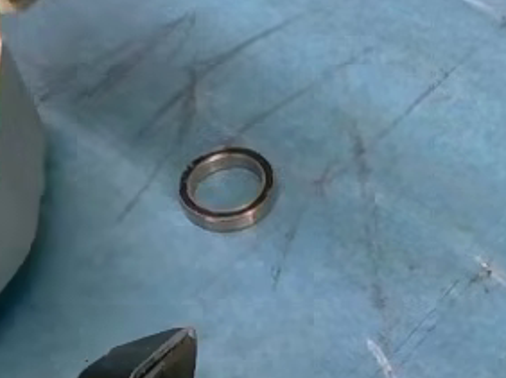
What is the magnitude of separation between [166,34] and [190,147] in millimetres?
37

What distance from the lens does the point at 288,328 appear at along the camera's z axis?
12.8 cm

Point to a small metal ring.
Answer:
(229, 189)

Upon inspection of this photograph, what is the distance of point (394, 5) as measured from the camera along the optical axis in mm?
181

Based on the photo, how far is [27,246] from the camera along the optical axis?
134 millimetres

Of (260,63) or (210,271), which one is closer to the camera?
(210,271)

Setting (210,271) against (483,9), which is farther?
(483,9)

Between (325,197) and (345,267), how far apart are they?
1.8 cm

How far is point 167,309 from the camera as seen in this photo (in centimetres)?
13.3

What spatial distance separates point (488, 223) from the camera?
138 millimetres

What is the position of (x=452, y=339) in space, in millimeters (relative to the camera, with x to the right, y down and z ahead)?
(36, 27, 123)

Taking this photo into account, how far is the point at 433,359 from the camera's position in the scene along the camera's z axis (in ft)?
0.396

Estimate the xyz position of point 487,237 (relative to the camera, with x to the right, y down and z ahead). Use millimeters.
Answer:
(46, 9, 136)

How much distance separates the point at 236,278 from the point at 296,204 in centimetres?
2.1

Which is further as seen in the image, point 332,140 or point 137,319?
point 332,140

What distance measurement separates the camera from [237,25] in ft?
0.592

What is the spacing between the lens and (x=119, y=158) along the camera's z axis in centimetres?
15.7

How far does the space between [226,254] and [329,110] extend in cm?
4.4
